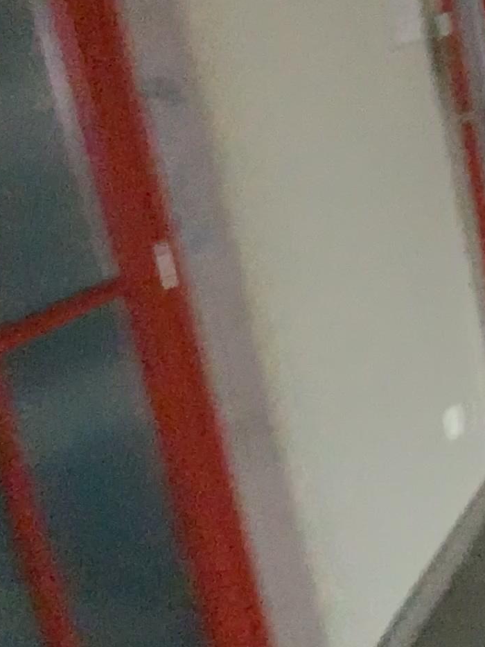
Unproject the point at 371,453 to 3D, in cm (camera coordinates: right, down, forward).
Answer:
(32, 32, 277)

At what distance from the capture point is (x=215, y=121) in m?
2.24

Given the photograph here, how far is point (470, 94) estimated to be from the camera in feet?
15.0

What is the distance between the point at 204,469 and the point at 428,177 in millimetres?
1429

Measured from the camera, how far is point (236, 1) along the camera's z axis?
2.37m

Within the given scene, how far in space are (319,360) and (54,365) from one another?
824 millimetres

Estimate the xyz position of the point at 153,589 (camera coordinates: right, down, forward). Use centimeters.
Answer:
(-16, 48, 207)

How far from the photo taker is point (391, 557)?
2.82 metres

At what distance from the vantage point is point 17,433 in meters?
1.76

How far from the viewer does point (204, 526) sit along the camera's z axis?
219cm

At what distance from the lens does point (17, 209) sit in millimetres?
1916

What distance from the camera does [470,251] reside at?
3554 mm

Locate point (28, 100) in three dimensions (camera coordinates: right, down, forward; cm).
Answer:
(-39, -41, 207)

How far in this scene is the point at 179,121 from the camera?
212 centimetres
